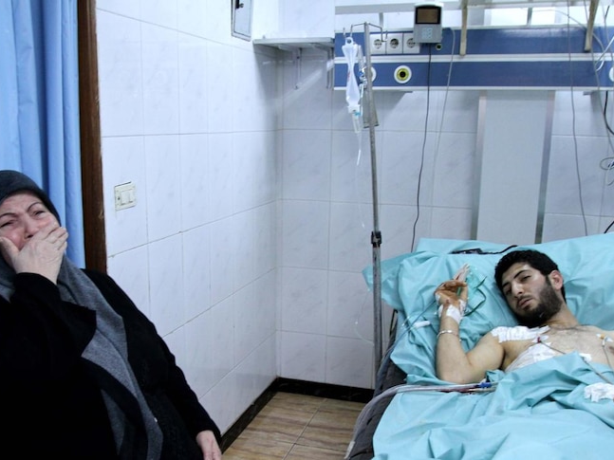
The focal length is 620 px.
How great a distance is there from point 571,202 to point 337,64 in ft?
4.14

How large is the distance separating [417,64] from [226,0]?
86 cm

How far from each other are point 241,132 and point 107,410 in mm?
1658

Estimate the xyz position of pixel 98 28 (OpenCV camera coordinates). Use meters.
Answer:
(-0.60, -0.58, 1.79)

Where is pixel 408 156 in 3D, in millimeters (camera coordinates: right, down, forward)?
(502, -366, 3051)

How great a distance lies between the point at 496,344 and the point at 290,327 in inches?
59.6

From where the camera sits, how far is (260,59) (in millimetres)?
2991

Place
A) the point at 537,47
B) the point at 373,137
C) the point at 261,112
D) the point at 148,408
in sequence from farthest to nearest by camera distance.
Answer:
the point at 261,112, the point at 537,47, the point at 373,137, the point at 148,408

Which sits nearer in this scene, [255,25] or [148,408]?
[148,408]

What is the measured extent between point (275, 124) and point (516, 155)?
1.22 metres

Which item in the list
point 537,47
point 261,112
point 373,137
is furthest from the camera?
point 261,112

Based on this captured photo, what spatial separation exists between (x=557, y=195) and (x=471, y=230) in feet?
1.40

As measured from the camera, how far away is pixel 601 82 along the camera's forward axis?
98.2 inches

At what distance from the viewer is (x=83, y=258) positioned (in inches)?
69.3

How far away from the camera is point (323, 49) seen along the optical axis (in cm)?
305

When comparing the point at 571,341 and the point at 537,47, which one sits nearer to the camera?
the point at 571,341

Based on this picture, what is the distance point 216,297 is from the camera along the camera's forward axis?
2.69 m

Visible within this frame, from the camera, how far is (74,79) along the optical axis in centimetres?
165

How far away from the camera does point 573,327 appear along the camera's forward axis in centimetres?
213

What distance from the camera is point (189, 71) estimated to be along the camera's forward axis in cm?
233

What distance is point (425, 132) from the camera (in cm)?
300

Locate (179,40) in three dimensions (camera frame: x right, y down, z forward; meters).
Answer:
(-0.46, -0.69, 2.25)

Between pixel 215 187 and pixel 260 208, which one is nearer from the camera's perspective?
pixel 215 187
